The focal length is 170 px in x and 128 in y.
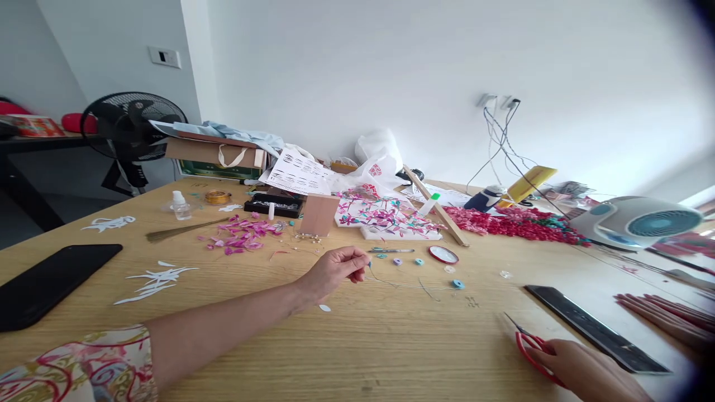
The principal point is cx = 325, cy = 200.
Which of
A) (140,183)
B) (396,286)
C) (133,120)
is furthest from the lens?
(140,183)

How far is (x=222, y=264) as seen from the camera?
33.6 centimetres

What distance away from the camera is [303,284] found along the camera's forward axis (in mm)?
223

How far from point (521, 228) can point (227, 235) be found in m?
1.068

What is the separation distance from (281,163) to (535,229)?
1.100 metres

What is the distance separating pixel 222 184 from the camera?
669 mm

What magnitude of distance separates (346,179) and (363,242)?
35.5cm

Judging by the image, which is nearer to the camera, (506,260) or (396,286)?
(396,286)

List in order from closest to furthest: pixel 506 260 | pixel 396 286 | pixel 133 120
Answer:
pixel 396 286, pixel 506 260, pixel 133 120

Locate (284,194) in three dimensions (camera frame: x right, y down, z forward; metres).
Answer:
(-0.156, -0.029, 0.658)

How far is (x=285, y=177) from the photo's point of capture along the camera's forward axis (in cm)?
65.8

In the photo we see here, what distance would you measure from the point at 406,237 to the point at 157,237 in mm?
612

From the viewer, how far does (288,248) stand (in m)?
0.403

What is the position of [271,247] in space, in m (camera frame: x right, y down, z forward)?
(-0.125, 0.143, 0.396)

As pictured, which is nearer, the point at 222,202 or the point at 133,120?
the point at 222,202

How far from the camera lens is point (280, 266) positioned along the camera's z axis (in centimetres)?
35.2

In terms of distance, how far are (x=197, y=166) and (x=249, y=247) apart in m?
0.537

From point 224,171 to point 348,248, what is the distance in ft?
2.198

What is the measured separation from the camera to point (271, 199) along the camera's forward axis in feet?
1.941

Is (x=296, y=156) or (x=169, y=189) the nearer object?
(x=169, y=189)

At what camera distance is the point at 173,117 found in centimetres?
79.5

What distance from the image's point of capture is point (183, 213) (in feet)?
1.450

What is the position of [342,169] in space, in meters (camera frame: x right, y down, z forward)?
(0.080, -0.207, 0.883)
